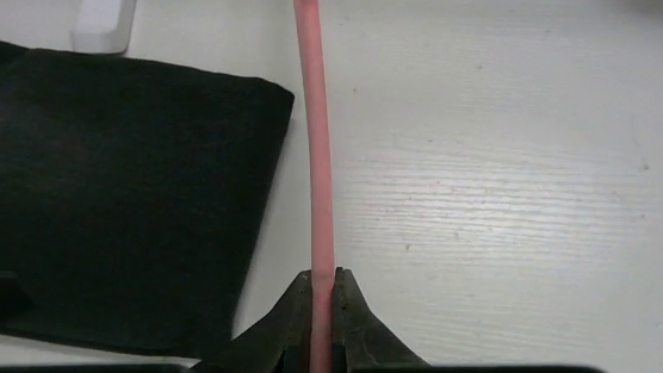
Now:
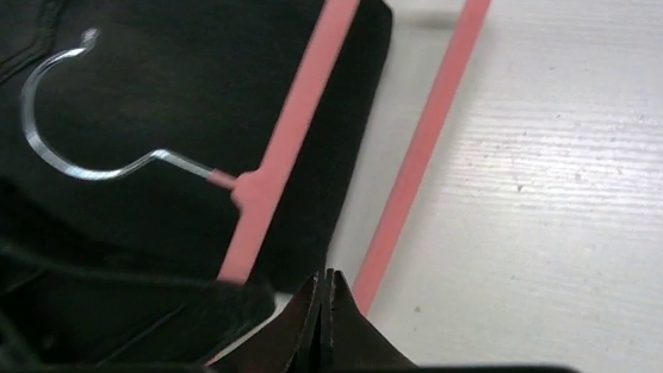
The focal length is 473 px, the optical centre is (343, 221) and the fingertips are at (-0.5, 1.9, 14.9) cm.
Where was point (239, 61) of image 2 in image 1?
[145, 138]
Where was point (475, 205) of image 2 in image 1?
[369, 264]
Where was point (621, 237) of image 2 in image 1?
[494, 287]
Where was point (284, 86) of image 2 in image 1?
[189, 162]
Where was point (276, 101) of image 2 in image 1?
[181, 177]
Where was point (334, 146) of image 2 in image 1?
[237, 217]
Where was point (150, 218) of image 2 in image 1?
[57, 292]
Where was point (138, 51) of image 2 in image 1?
[44, 128]
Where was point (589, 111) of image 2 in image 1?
[462, 177]
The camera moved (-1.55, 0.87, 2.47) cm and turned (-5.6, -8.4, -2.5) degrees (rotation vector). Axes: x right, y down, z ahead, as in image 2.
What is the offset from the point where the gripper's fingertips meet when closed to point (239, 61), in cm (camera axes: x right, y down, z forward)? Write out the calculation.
In image 1: (145, 138)
Lens distortion: small
Without the rotation = (145, 138) rotated by (5.6, 8.4, 2.5) degrees = (224, 88)
Shift in y = 88 - 61 = 27 px
Pixels from centre = 88 - 221 = -133 px
Depth = (focal length * move down - pixels from centre * move ahead) / shift = (473 * 0.87 - (-133) * 2.47) / 27 = (411.51 - (-328.51)) / 27 = 740.02 / 27 = 27.4 cm
Right of the camera = (x - centre x) * depth / focal length = (239 - 343) * 27.4 / 473 = -6.0 cm
Down from the camera = (y - centre y) * depth / focal length = (61 - 221) * 27.4 / 473 = -9.3 cm
Offset = (right, down, depth) - fingertips = (-6.0, -9.3, 27.4) - (-0.5, 1.9, 14.9) = (-5.5, -11.2, 12.5) cm
Between the fingers? no
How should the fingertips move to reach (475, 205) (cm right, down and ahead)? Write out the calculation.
In image 1: (369, 264)
Lens distortion: small
Without the rotation = (369, 264) rotated by (5.6, 8.4, 2.5) degrees = (438, 221)
Shift in x = 438 - 475 = -37 px
Pixels from centre = 438 - 343 = 95 px
Depth = (focal length * move right - pixels from centre * move ahead) / shift = (473 * (-1.55) - 95 * 2.47) / (-37) = (-733.15 - 234.65) / (-37) = -967.8 / (-37) = 26.2 cm
Right of the camera = (x - centre x) * depth / focal length = (475 - 343) * 26.2 / 473 = 7.3 cm
Down from the camera = (y - centre y) * depth / focal length = (205 - 221) * 26.2 / 473 = -0.9 cm
Offset = (right, down, depth) - fingertips = (7.3, -0.9, 26.2) - (-0.5, 1.9, 14.9) = (7.8, -2.8, 11.3) cm
Between the fingers? no
